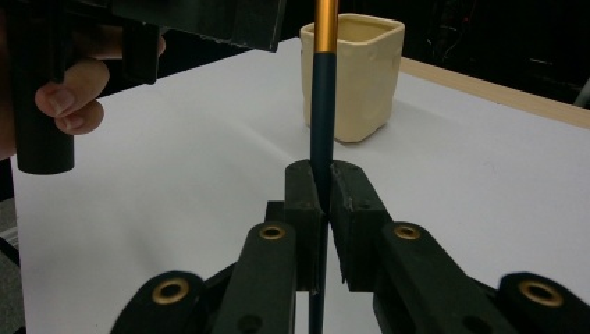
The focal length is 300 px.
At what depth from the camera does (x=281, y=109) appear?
0.397 meters

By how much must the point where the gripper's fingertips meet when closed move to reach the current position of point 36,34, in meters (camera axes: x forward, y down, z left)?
(0.029, -0.069, 0.130)

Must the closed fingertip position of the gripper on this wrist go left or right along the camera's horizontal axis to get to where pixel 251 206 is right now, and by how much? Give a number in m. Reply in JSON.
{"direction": "left", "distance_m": 0.047}

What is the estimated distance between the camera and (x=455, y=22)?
5.615 feet

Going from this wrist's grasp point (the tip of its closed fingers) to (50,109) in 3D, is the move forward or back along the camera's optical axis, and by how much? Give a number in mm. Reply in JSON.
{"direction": "forward", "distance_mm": 42}

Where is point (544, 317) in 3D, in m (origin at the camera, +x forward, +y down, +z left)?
(0.047, 0.024, -0.039)

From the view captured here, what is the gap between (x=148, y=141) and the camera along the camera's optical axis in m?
0.354

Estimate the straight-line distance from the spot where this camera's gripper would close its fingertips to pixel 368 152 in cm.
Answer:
21.4

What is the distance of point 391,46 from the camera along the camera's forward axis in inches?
11.03

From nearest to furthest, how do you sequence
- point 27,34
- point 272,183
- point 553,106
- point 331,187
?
point 331,187 → point 27,34 → point 272,183 → point 553,106

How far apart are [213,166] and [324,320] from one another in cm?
18.8

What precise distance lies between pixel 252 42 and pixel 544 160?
1.005 ft

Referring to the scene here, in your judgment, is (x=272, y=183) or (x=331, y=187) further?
(x=272, y=183)

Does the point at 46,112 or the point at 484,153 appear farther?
the point at 484,153

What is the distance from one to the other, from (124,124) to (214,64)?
21.0cm

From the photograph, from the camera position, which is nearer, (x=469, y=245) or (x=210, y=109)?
(x=469, y=245)

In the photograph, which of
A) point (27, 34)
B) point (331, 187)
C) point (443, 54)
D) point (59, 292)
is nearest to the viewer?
point (331, 187)

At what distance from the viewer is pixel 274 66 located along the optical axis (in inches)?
20.34

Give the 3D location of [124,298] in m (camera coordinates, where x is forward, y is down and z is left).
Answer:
(0.204, 0.090, 0.115)

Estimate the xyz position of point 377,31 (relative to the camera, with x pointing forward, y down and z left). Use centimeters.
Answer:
(31.1, -14.0, -8.6)

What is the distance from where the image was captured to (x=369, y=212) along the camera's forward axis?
0.229ft

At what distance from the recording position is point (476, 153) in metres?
0.303

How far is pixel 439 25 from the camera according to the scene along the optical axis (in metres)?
1.652

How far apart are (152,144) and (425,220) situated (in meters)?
0.298

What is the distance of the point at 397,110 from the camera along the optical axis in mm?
376

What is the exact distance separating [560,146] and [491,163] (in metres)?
0.081

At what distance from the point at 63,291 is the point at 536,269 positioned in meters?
0.326
